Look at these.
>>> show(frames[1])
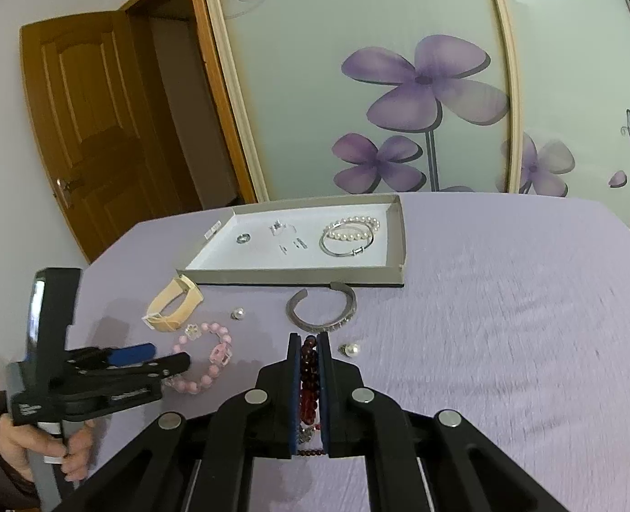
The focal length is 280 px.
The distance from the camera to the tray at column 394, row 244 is 34.7 cm.
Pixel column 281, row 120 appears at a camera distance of 76.9 cm.
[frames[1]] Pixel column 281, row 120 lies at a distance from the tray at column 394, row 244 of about 61.0 cm.
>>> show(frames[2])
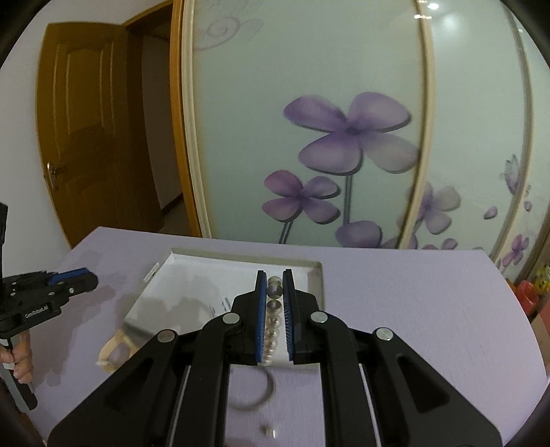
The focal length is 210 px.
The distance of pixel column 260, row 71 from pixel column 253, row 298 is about 67.6 cm.
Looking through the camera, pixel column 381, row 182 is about 66.4 cm away.
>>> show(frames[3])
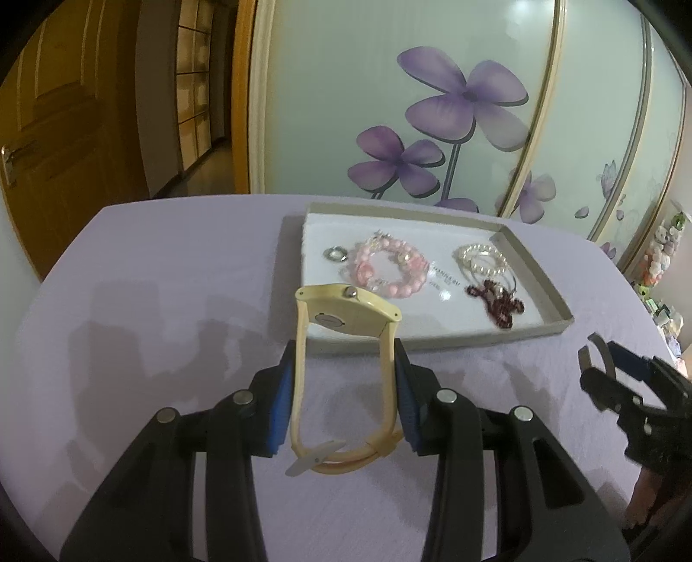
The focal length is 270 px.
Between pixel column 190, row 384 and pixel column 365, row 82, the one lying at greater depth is pixel column 365, row 82.
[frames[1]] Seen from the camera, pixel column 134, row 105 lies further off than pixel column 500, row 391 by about 113.4 cm.
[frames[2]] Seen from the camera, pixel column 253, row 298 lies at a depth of 9.2 cm.
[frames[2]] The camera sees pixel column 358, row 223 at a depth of 75.7 cm.
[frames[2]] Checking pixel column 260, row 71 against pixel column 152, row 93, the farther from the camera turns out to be pixel column 152, row 93.
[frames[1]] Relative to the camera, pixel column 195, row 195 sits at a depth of 198.5 cm.
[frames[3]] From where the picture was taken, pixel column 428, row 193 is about 75.0 cm away.
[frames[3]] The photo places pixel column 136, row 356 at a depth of 16.1 cm.
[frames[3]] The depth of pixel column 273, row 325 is 20.8 cm.
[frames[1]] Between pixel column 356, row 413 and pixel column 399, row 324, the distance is 19.0 cm.
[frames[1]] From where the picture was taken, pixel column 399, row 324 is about 24.4 cm away.
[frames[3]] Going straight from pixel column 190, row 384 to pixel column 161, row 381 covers 2.6 cm.
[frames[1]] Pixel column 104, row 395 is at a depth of 12.5 cm.
